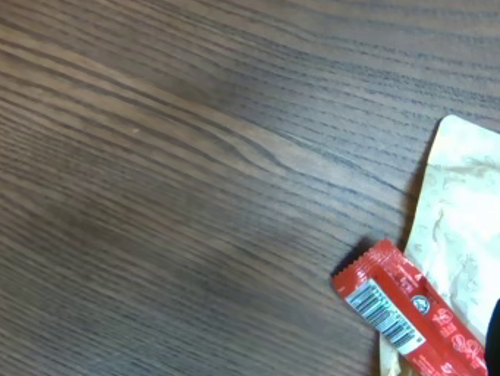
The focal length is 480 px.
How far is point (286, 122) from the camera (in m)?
0.224
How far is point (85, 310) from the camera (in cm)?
22.1
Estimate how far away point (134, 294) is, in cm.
22.1
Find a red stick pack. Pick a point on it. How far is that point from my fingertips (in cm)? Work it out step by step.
Where the fingertips would meet: at (224, 324), depth ≈ 9.5 cm
Red stick pack: at (381, 285), depth ≈ 20.6 cm
Ahead = object depth - fingertip depth = 20.6 - 9.5 = 11.1 cm
Right of the fingertips ≈ 6.7 cm
Down from the fingertips ≈ 2.2 cm
Total distance = sqrt(ahead^2 + right^2 + down^2) = sqrt(11.1^2 + 6.7^2 + 2.2^2) = 13.2 cm
